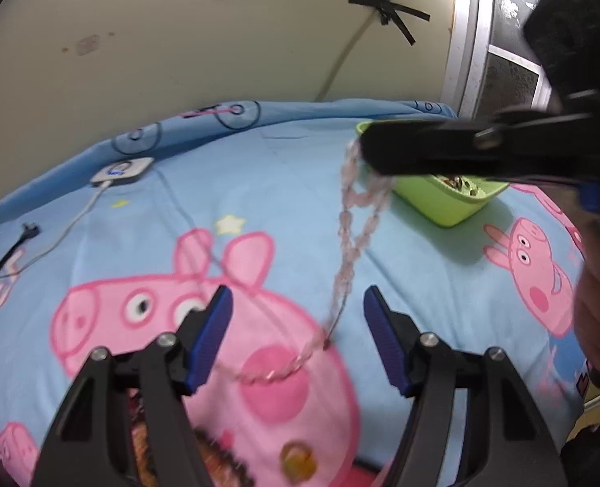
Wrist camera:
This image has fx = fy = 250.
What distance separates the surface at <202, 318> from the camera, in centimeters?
9.0 cm

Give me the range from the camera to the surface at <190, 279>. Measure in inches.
6.9 in

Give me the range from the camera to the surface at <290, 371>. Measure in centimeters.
13.5 cm

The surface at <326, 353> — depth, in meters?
0.143 m

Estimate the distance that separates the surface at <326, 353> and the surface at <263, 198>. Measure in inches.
6.3 in

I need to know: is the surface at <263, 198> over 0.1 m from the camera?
Yes

